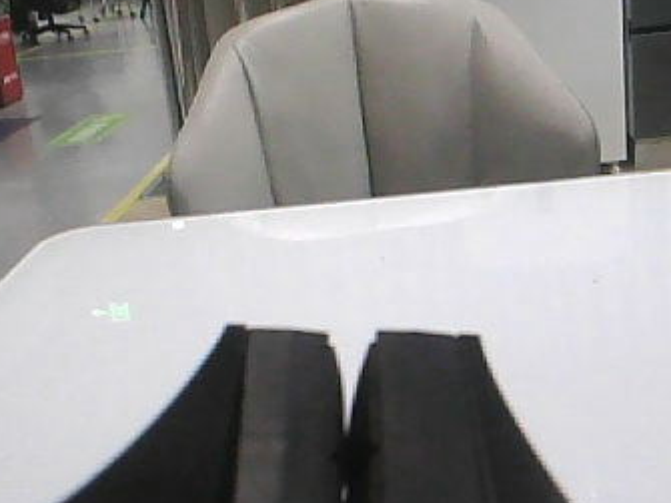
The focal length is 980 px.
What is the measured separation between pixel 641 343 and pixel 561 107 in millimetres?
559

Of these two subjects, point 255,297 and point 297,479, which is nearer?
point 297,479

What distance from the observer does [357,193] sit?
3.958 ft

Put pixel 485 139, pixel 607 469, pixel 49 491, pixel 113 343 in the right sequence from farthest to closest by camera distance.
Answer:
pixel 485 139 → pixel 113 343 → pixel 49 491 → pixel 607 469

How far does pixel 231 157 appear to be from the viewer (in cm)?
112.0

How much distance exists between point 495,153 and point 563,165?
3.36 inches

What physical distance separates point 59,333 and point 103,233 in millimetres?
230

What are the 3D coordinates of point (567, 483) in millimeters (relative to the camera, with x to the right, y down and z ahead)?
(108, 108, 466)

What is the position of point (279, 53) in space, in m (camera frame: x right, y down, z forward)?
(-0.068, -0.240, 1.175)

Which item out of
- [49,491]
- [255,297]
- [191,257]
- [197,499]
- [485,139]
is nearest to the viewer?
[197,499]

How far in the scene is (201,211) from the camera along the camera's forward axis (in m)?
1.080

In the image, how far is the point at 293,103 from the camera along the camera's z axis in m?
1.177

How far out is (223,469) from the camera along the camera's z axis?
0.089 meters

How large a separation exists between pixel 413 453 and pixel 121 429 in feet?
1.642

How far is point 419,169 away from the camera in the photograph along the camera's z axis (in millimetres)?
1190

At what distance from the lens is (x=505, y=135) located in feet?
3.707

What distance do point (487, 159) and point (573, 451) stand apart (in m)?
0.694

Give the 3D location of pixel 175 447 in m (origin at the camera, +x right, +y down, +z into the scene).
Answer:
(-0.014, 0.018, 0.091)

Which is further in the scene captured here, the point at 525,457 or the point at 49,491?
the point at 49,491

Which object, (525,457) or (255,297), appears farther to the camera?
(255,297)

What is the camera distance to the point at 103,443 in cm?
55.6

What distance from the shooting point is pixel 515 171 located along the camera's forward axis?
112.7 centimetres
